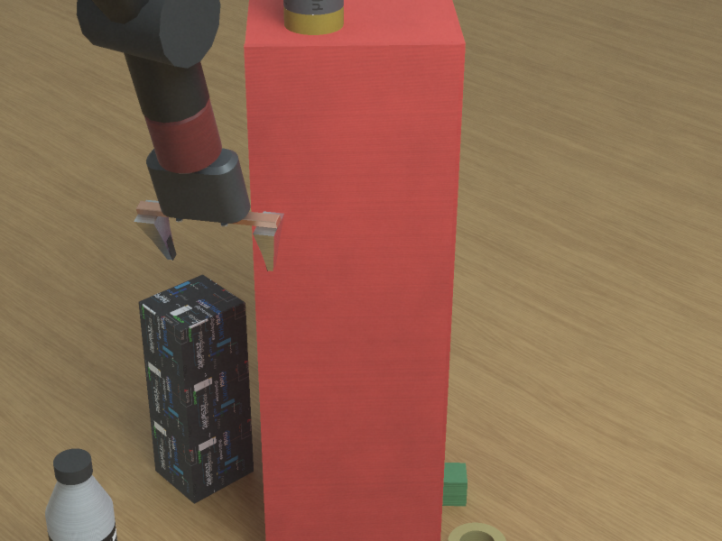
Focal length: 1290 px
[request] Which sits in front relative to the camera, the block near [455, 484] or the bottle near [78, 501]?
[reply] bottle
[request] The spot at pixel [360, 471] — depth in cm? Leave out the unit.
[reply] 110
[request] Straight-line distance, the block near [455, 484] to the bottle near [78, 501] in cm? Leave out the unit.
[reply] 37
[request] Quick one: depth of the box near [198, 386] in cm? Leave out the unit.
[reply] 117
[request] In this picture, how far from the camera is the spot at pixel [271, 301] in cm? Leave out the unit.
[reply] 101
[request] Which one is farther, camera-wise: the spot at pixel [644, 119] or the spot at pixel [369, 392]?
[reply] spot at pixel [644, 119]
